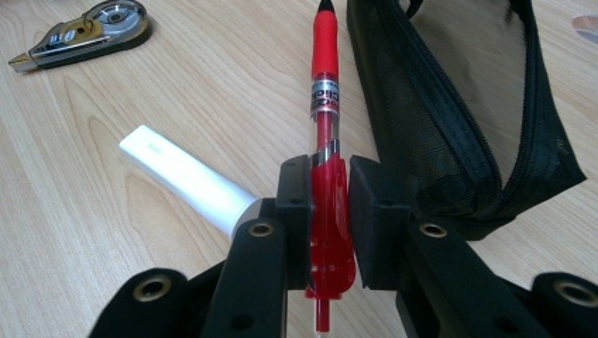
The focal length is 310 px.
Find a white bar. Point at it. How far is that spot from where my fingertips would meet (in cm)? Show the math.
Where the fingertips would meet: at (322, 186), depth ≈ 11.2 cm
White bar: at (186, 180), depth ≈ 16.1 cm
Ahead = object depth - fingertip depth = 16.1 - 11.2 = 4.9 cm
Right of the fingertips ≈ -6.7 cm
Down from the fingertips ≈ 0.0 cm
Total distance = √(ahead² + right² + down²) = √(4.9² + (-6.7)² + 0.0²) = 8.3 cm
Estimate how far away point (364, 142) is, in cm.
20.1
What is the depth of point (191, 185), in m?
0.159
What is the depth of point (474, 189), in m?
0.116
